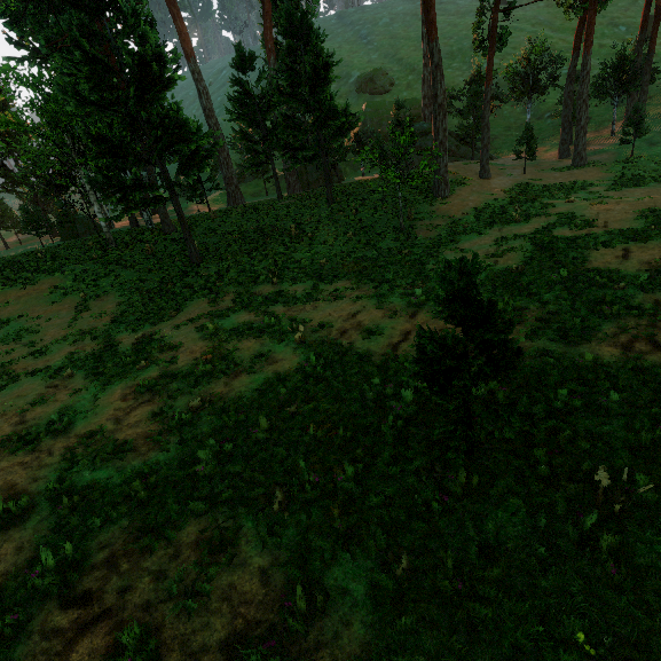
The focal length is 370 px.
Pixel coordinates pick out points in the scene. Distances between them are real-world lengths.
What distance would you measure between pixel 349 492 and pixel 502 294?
29.3 ft

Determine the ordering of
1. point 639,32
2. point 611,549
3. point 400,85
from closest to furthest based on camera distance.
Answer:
point 611,549 → point 639,32 → point 400,85

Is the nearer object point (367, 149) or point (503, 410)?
point (503, 410)

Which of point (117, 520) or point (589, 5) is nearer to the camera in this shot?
point (117, 520)

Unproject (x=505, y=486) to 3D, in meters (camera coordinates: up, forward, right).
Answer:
(-2.48, 5.80, 2.79)

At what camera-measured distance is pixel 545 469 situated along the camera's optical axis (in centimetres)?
584

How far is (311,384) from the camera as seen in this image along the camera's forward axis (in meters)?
9.70

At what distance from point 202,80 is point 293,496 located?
42.3m

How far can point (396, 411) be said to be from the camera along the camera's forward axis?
7.84m

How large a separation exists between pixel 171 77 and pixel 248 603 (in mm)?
20049

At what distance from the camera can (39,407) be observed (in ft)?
37.4

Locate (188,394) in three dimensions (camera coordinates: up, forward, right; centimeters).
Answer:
(-183, 1039, -405)

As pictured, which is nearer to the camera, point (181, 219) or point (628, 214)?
point (628, 214)

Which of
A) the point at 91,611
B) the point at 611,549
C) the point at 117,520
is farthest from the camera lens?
the point at 117,520

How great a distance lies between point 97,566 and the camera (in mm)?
5915

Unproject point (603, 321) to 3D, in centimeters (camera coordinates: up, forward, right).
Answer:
(23, 972, 719)

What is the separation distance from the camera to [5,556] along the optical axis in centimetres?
646

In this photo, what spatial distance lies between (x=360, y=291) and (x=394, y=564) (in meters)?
11.7

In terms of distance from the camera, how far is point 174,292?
1936 centimetres

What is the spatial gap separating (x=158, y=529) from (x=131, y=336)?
1163cm

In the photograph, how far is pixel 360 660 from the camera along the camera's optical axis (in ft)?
13.6

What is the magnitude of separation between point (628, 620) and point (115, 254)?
27793mm

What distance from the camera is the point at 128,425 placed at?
31.3ft
